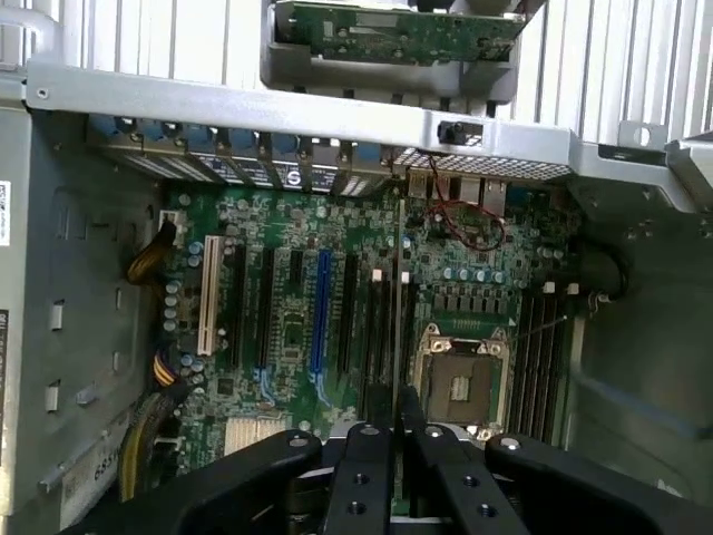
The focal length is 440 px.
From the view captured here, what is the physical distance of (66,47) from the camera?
0.323 meters

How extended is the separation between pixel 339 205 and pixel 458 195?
0.090m

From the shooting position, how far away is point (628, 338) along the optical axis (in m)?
0.308

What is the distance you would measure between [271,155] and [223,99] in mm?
49

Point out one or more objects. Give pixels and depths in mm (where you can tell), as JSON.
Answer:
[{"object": "ram", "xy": [397, 334]}, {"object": "socket", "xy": [461, 382], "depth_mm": 354}]

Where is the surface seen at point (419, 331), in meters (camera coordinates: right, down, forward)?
(0.051, 0.047, 0.349)

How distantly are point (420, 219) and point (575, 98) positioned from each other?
17.8cm

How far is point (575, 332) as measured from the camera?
36.2 cm

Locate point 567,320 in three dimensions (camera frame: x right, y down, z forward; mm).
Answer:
(175, 39, 361)

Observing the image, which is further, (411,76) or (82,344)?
(411,76)

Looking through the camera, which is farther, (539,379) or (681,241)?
(539,379)

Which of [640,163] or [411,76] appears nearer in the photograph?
[640,163]

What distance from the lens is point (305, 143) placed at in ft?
0.725

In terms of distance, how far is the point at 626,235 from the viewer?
309 millimetres

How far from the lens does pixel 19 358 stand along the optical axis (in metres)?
0.179

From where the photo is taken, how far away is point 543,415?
364 mm

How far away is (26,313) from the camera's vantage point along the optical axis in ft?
0.590

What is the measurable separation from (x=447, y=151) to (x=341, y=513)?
0.511ft
